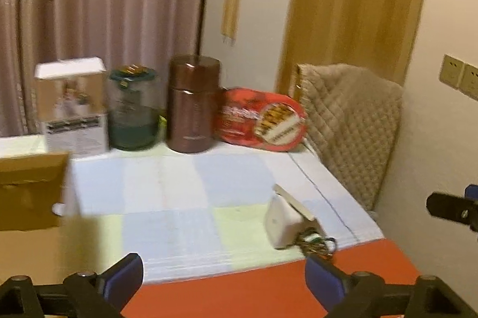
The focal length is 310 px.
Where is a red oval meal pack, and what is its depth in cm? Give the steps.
Position in the image: (256, 119)
Edges: (257, 147), (267, 92)
Size in the image = sqrt((267 - 257)^2 + (147 - 92)^2) = 56 px
True size: about 12.7 cm
Distance = focal length * true size / size in the image = 310 * 12.7 / 56 = 70.3 cm
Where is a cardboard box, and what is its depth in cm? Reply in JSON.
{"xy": [70, 93], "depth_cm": 49.6}
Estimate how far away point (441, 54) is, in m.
0.719
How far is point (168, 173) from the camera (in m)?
0.576
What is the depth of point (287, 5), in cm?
65.9
